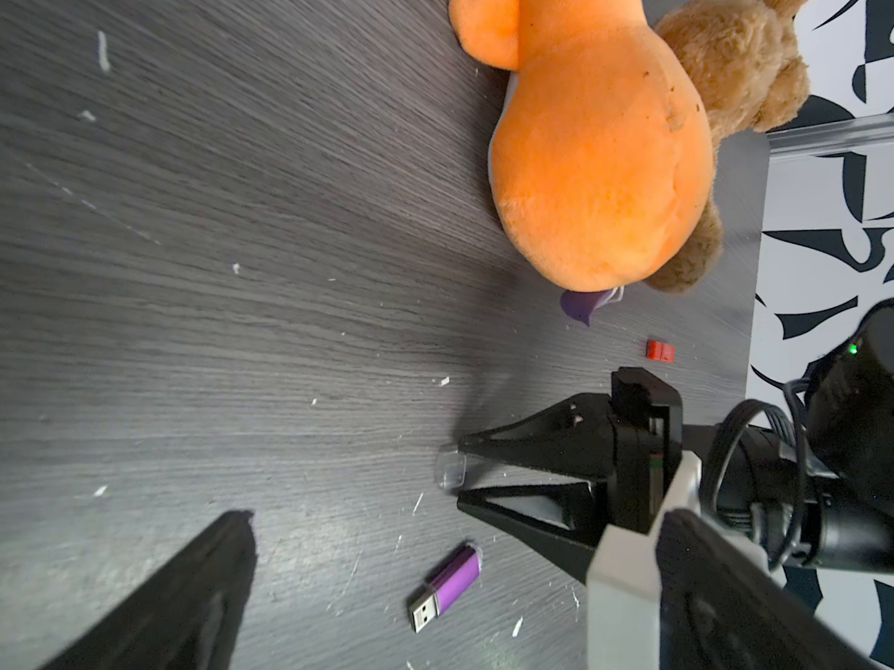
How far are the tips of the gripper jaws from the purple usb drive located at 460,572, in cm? 15.8 cm
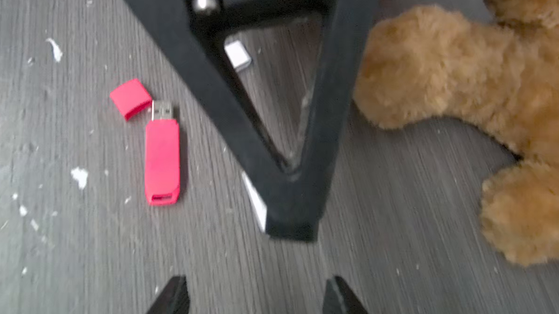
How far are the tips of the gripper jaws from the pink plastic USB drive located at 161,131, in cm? 10.8 cm
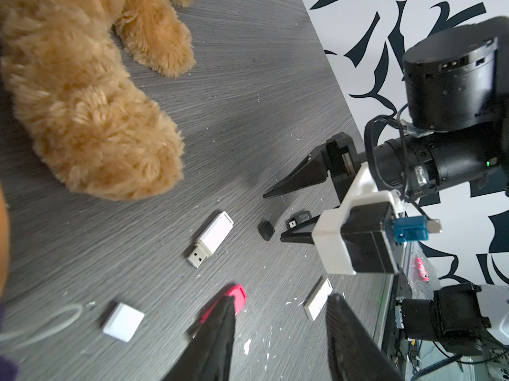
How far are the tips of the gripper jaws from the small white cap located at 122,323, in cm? 11.6 cm
